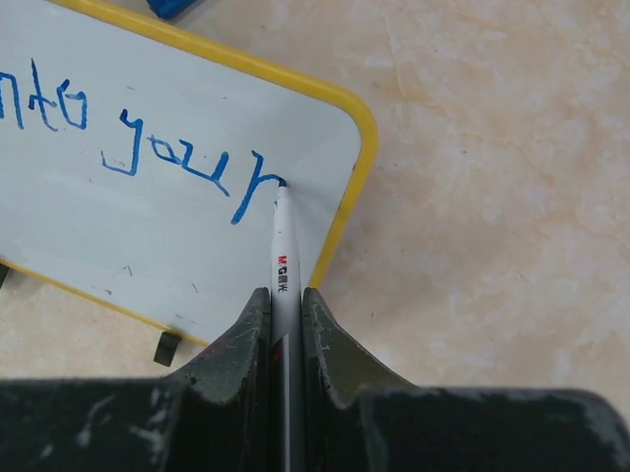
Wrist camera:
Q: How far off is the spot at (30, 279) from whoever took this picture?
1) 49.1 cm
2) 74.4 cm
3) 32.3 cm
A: 3
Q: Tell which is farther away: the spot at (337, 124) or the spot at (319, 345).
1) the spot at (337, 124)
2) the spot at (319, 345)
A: 1
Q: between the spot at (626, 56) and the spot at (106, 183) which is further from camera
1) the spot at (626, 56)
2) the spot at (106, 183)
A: 1
